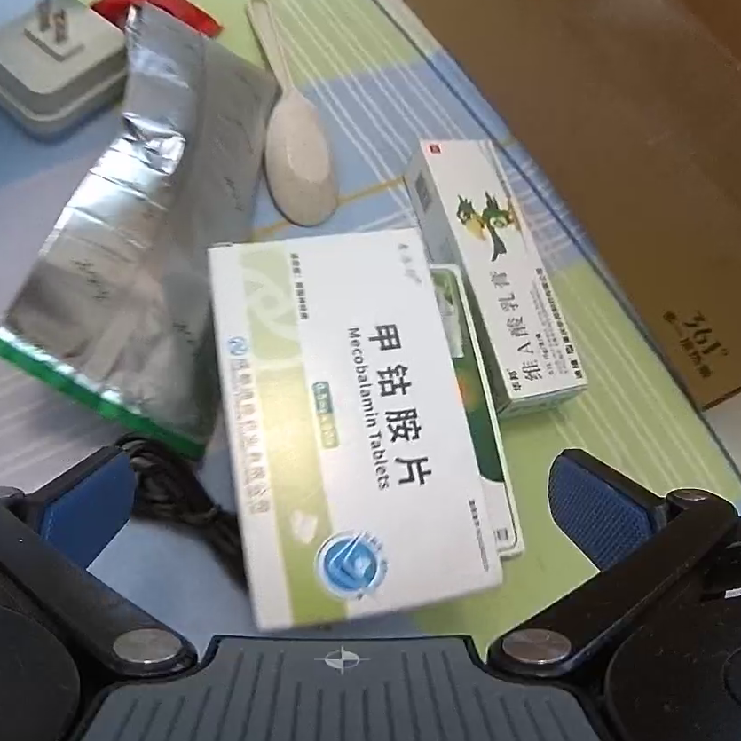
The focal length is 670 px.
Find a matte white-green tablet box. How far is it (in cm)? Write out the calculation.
Pixel: (342, 428)
Edge pixels: (231, 441), (469, 408)
Size in pixels = √((469 - 231)² + (441 - 408)²) = 240 px
True size ≈ 7.1 cm
Distance from the camera = focal length × true size / size in pixels = 670 × 7.1 / 240 = 19.8 cm
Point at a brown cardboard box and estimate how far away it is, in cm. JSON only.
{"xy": [652, 56], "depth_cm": 23.9}
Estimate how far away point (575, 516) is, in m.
0.116
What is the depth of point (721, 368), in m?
0.266
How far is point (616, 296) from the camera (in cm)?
30.9
